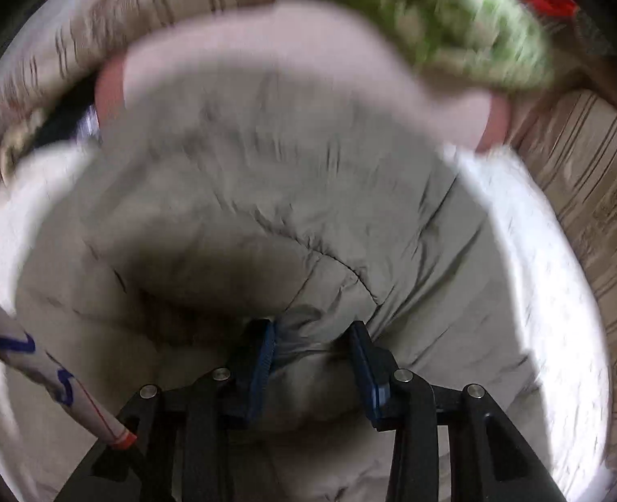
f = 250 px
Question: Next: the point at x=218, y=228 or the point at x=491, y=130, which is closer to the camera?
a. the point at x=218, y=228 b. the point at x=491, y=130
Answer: a

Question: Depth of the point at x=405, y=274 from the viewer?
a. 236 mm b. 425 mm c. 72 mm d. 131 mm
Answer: d

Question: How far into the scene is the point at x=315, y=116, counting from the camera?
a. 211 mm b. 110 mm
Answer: a

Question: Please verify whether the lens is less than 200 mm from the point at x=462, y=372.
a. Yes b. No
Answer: a

